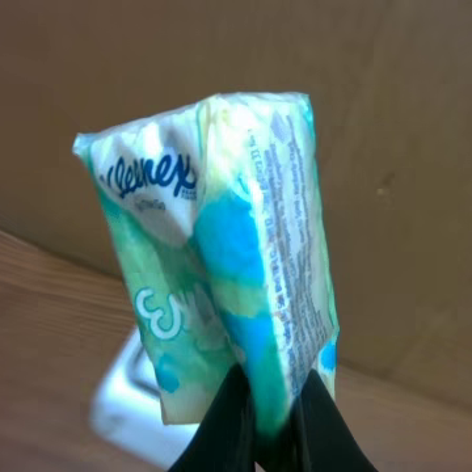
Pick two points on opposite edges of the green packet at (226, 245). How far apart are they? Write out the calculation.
Actual span: about 6.1 cm
Endpoints: (186, 106), (279, 427)
Span in the image = sqrt((279 - 186)^2 + (427 - 106)^2) = 334 px
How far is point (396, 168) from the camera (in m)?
0.297
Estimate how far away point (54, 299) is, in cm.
42.4
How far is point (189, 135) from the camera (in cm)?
7.2
